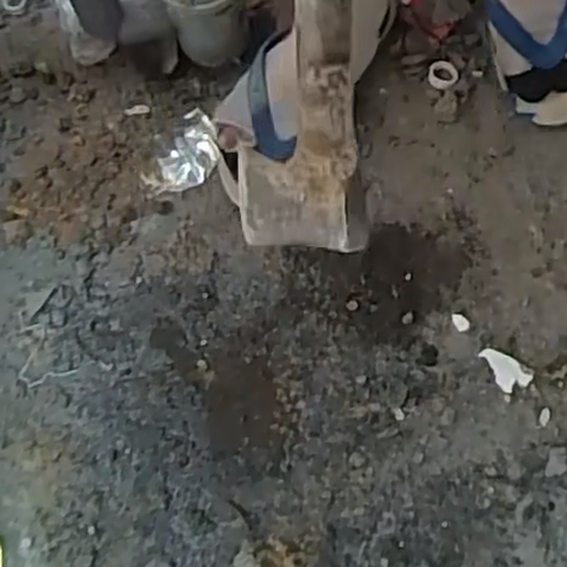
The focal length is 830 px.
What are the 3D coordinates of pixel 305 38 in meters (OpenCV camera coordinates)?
(0.009, -0.102, 0.341)

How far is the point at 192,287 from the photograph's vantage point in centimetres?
72.9

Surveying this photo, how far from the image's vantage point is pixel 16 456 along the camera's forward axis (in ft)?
2.30

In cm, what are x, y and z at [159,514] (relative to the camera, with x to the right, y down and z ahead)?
(-9.8, 18.3, 67.6)

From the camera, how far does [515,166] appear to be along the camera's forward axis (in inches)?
28.72

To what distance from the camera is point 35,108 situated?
790mm

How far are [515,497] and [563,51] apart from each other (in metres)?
0.38

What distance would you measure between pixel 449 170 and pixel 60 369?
380mm

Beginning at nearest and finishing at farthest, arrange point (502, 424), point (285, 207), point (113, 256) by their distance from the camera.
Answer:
point (285, 207), point (502, 424), point (113, 256)

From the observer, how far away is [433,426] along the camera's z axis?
2.205 ft

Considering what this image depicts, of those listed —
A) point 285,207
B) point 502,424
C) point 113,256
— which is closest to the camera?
point 285,207

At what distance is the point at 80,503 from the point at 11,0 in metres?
0.48

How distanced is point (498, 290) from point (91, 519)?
1.253ft

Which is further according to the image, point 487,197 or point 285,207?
point 487,197

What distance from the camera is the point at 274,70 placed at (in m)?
0.72

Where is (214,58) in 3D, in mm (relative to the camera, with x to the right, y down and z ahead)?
(-65, -215, 788)

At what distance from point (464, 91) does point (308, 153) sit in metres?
0.45

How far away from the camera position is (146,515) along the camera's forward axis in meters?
0.68

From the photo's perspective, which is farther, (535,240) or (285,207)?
(535,240)

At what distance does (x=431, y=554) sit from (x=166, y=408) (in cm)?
24.2

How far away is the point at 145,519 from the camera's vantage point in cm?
67.6

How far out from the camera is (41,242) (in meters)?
0.75

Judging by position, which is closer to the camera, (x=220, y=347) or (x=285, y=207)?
(x=285, y=207)
